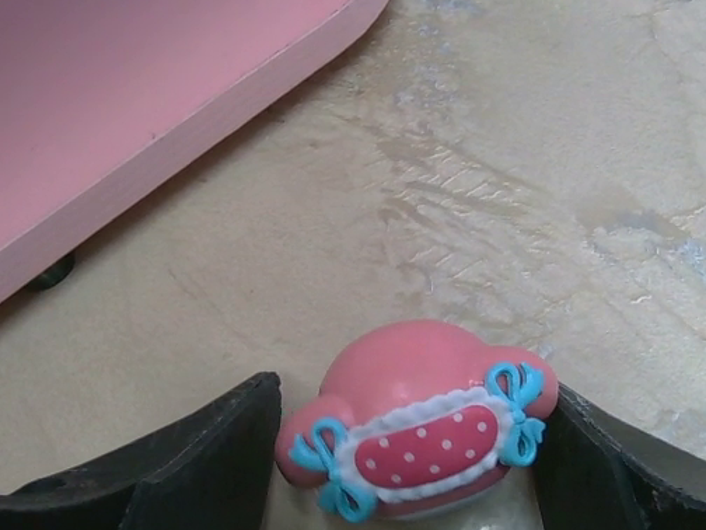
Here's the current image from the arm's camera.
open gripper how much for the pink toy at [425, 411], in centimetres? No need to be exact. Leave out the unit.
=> 4
